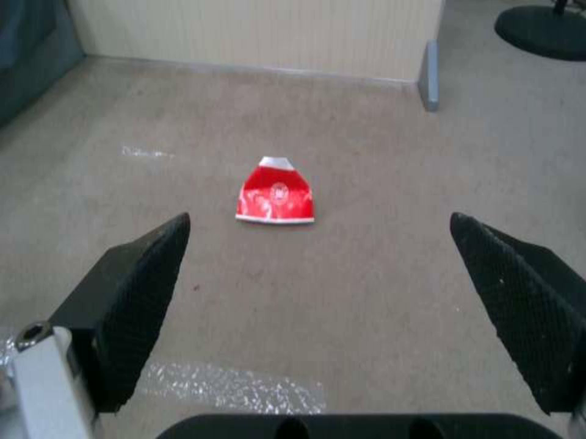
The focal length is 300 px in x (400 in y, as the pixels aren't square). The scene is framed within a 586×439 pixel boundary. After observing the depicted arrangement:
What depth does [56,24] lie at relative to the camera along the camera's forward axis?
0.978 m

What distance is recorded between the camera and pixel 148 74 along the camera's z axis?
103.1 centimetres

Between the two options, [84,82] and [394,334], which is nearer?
[394,334]

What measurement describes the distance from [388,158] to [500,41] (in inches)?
35.30

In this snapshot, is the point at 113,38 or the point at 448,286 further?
the point at 113,38

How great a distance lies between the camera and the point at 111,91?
962 millimetres

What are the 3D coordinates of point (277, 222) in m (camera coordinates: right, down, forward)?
(-0.037, 0.005, 0.613)

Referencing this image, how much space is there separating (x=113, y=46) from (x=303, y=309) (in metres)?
1.111

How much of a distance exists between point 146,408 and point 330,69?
913 millimetres

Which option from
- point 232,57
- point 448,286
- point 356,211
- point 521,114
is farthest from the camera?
point 232,57

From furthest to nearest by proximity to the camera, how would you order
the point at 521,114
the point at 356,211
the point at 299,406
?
the point at 521,114 > the point at 356,211 > the point at 299,406

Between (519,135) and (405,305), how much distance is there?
60.5cm

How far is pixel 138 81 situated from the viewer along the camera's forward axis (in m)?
1.001

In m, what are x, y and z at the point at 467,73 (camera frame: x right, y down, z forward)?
(0.609, -0.388, 1.042)

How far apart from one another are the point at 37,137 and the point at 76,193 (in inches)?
11.18

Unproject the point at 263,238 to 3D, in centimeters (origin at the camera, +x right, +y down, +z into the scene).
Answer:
(-6.3, 2.7, 59.3)

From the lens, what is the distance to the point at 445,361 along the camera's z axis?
44.9cm

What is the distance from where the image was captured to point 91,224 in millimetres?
613

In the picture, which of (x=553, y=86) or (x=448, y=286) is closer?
(x=448, y=286)

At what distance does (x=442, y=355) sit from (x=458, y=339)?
3.7cm

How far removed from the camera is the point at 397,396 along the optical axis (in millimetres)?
420

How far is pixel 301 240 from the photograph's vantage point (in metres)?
0.589

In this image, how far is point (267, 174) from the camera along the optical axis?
25.76 inches
